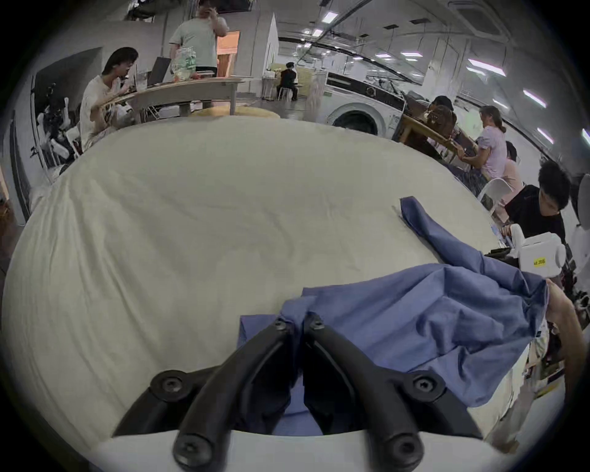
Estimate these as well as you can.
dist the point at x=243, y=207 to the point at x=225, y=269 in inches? Around 4 in
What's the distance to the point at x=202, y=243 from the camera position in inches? Around 7 in
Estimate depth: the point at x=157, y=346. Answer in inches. Around 4 in
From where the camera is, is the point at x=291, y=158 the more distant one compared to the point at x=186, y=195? Yep
